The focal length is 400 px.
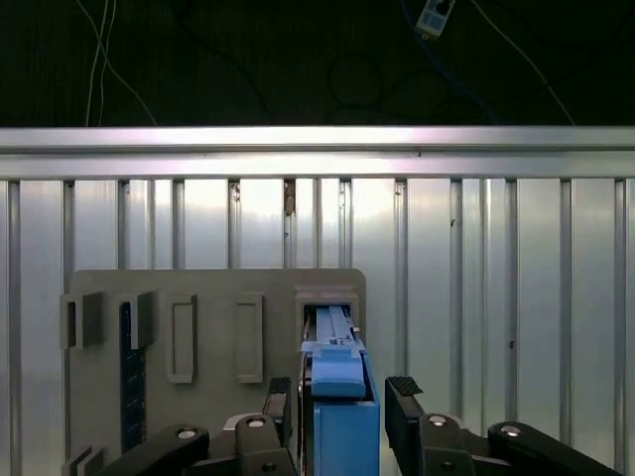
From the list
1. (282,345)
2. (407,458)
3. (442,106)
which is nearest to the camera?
(407,458)

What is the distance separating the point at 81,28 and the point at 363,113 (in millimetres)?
848

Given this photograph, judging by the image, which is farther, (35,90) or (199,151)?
(35,90)

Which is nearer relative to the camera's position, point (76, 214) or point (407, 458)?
point (407, 458)

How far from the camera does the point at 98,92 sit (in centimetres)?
112.4

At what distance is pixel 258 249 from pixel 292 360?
0.081 m

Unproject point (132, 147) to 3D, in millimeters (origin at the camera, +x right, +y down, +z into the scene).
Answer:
(-131, -68, 282)

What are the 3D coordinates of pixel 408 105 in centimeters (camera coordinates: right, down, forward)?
(26.3, -38.5, 110.7)

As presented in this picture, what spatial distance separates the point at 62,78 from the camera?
112.6 centimetres

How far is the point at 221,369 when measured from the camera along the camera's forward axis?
0.272m

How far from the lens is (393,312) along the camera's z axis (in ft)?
0.923

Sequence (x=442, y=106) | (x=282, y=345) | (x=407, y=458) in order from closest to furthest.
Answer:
(x=407, y=458), (x=282, y=345), (x=442, y=106)

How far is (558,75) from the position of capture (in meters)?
1.107

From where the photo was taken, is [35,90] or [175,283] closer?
[175,283]

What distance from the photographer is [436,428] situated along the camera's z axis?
0.360 feet

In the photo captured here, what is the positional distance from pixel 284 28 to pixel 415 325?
1.071m

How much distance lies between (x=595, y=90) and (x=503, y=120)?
0.919 ft

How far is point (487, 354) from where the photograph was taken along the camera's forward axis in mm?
282

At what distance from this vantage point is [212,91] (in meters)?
1.114

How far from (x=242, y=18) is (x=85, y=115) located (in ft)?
1.740

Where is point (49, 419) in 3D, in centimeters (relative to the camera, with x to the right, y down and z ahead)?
(-19.2, 12.9, 28.2)

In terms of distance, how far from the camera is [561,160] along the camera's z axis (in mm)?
280

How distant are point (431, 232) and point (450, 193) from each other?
3.1 cm
